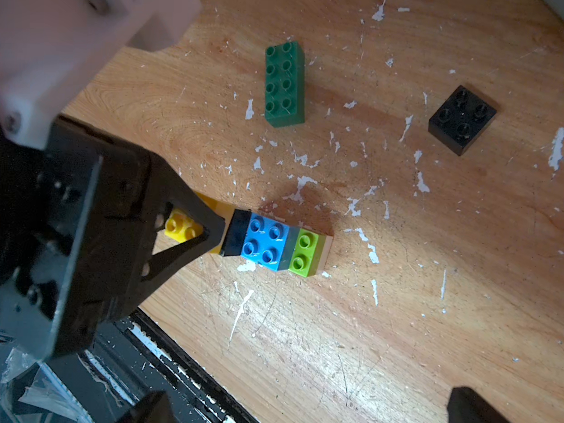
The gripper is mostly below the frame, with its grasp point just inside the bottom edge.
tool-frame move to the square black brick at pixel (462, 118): 11 centimeters to the right; 6 centimeters up; 16 centimeters forward
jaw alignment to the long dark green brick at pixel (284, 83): 2 centimeters to the left; 8 centimeters up
